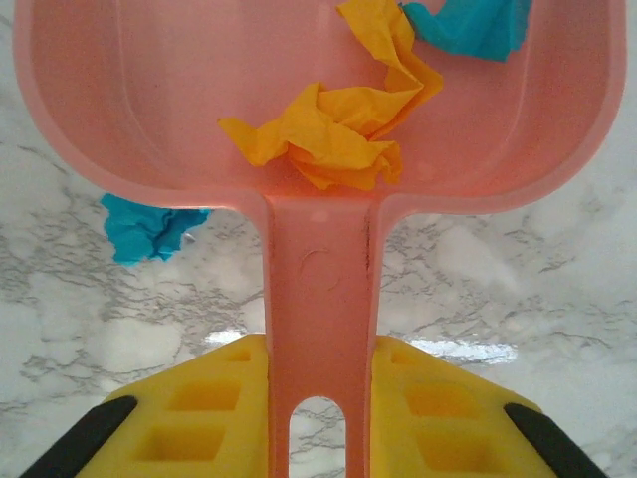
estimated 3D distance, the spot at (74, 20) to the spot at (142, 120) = 0.029 m
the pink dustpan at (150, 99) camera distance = 0.116 m
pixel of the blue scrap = (468, 24)
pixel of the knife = not in the image
